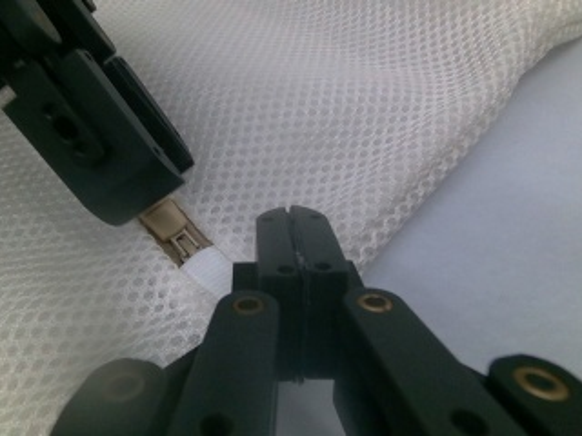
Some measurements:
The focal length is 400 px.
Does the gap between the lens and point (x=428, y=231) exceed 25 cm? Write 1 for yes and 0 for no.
0
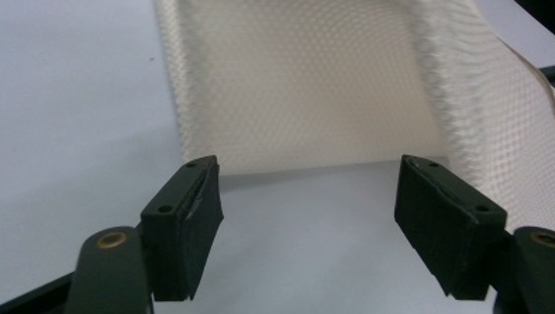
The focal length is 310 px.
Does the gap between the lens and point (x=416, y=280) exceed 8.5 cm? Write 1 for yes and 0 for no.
1
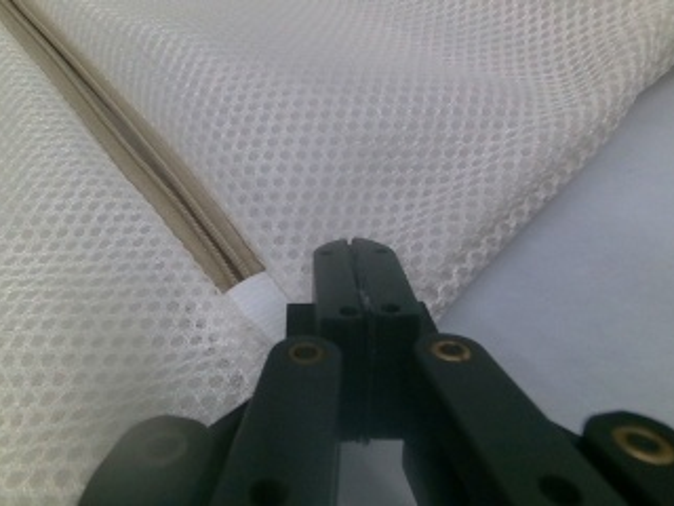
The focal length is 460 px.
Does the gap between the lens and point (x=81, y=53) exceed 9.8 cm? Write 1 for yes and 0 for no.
1
